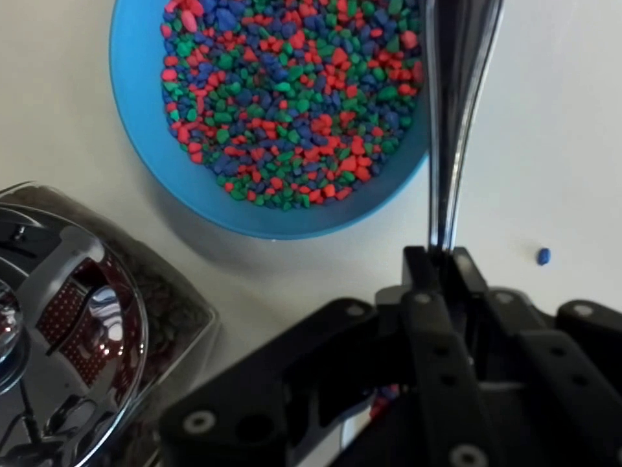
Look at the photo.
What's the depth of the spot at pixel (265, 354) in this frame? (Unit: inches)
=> The spot at pixel (265, 354) sits about 4.1 inches away.
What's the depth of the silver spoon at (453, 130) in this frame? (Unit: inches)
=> The silver spoon at (453, 130) sits about 5.2 inches away.
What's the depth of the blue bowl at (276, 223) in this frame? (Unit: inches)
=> The blue bowl at (276, 223) sits about 10.5 inches away.
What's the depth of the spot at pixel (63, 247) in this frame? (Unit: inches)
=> The spot at pixel (63, 247) sits about 8.7 inches away.
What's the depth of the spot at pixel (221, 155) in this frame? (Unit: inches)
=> The spot at pixel (221, 155) sits about 11.3 inches away.
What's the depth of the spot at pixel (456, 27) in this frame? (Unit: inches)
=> The spot at pixel (456, 27) sits about 4.8 inches away.
